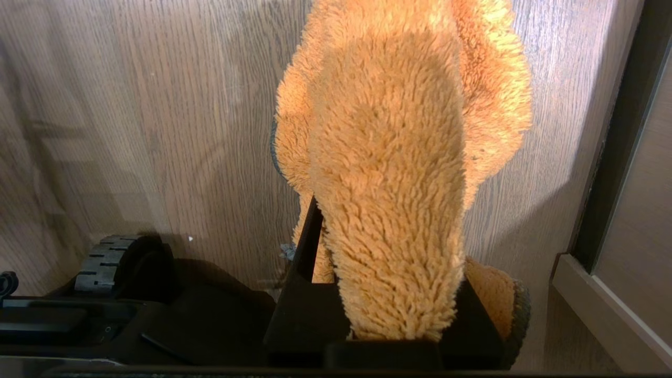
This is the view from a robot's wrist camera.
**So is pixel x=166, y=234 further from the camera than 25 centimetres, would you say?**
Yes

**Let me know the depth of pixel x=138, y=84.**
Its depth is about 44.1 centimetres.

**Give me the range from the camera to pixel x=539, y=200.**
The depth is 47.8 centimetres.

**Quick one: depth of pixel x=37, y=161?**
Approximately 49.8 centimetres.

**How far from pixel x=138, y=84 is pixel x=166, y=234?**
The distance is about 23.4 centimetres.

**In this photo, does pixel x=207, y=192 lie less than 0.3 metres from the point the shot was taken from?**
No

